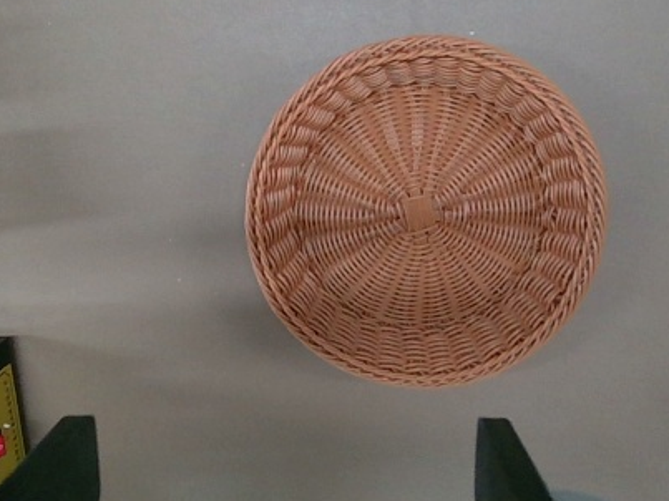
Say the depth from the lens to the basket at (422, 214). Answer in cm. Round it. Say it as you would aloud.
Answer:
fifty-six centimetres
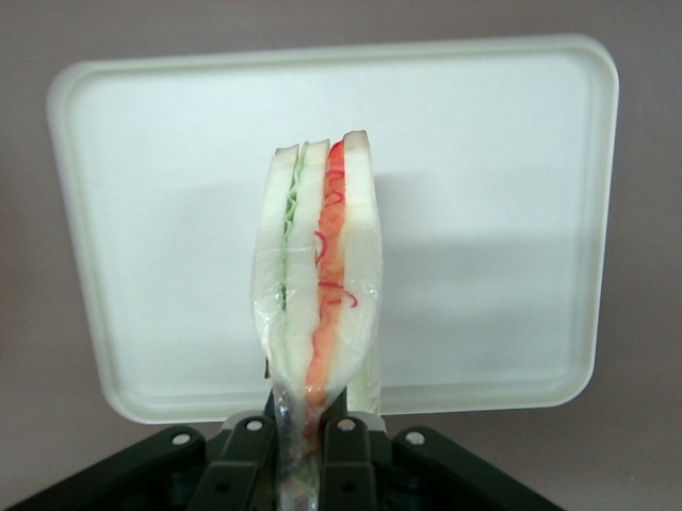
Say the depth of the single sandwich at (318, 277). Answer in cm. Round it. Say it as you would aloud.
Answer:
fourteen centimetres
